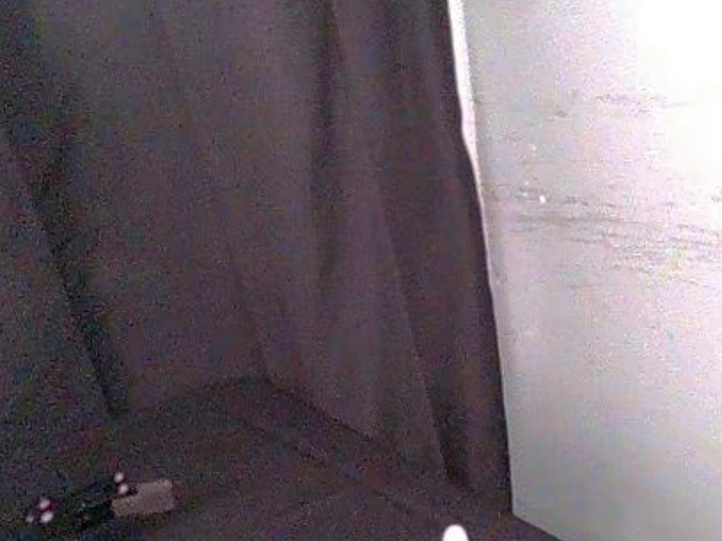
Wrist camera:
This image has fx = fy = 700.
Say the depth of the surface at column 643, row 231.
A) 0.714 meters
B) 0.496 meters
A)
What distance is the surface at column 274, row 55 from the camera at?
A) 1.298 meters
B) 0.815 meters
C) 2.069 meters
B)
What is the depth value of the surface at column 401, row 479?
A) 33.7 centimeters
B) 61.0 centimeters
B)
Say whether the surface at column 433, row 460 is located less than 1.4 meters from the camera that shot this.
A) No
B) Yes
B)
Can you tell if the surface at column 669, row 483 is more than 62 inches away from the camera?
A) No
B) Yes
A)
